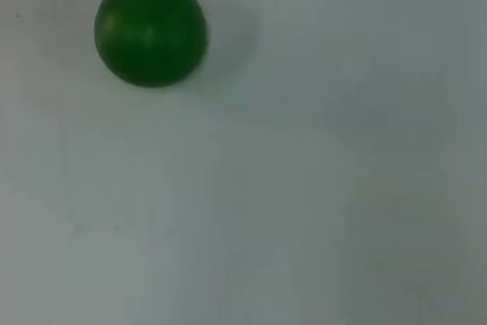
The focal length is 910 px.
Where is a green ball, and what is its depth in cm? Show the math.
Location: (151, 21)
Endpoints: (95, 31), (206, 31)
Size in the image = 206 - 95 = 111 px
Real size: about 4.4 cm
Distance from the camera = focal length * real size / size in the image = 910 * 4.4 / 111 = 36.1 cm
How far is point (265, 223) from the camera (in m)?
0.37
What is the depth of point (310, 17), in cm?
39.6
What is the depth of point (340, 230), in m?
0.37
